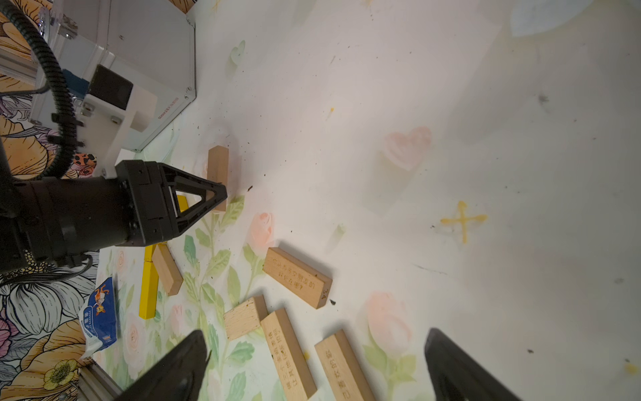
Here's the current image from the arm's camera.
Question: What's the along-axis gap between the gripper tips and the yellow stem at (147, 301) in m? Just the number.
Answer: 0.224

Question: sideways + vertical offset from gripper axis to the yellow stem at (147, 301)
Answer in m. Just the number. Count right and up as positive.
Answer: -0.300, -0.227

